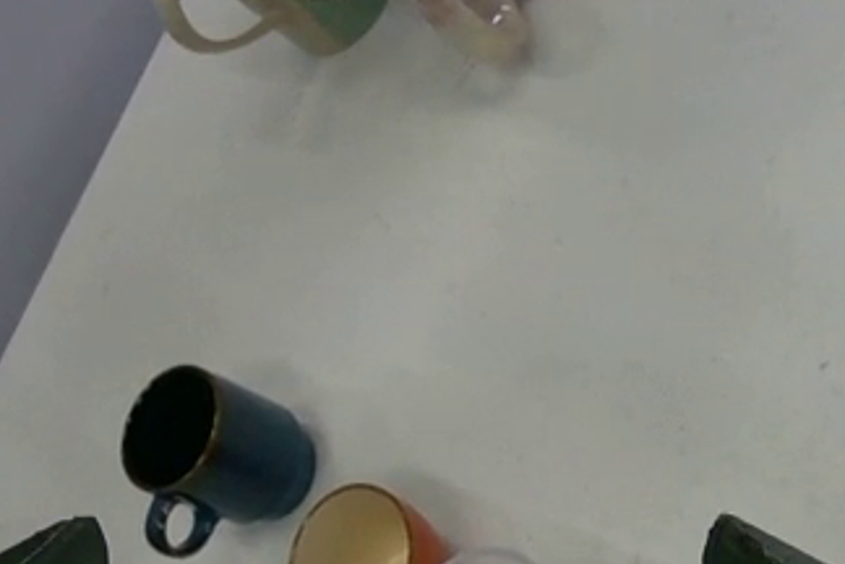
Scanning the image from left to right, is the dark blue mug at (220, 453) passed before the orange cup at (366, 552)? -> yes
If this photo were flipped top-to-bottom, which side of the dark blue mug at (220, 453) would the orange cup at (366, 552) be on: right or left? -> right
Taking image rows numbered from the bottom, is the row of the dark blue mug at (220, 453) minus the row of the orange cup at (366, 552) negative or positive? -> positive
